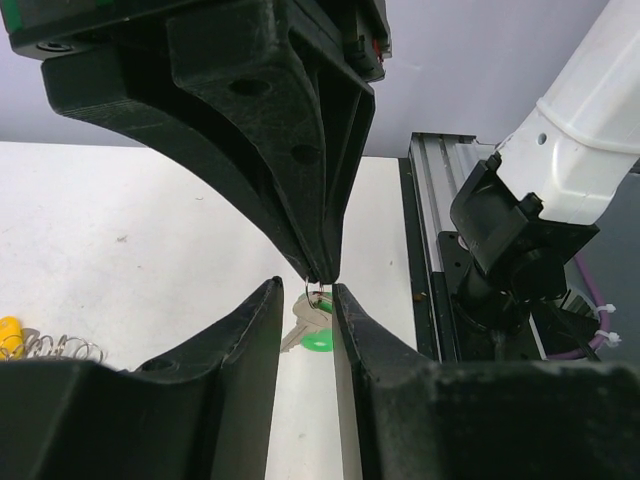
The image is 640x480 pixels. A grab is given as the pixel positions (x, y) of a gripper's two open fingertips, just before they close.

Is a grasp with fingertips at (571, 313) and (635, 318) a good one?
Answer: Yes

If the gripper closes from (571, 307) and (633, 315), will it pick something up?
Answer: Yes

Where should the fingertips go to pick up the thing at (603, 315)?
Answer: [[586, 316], [622, 323]]

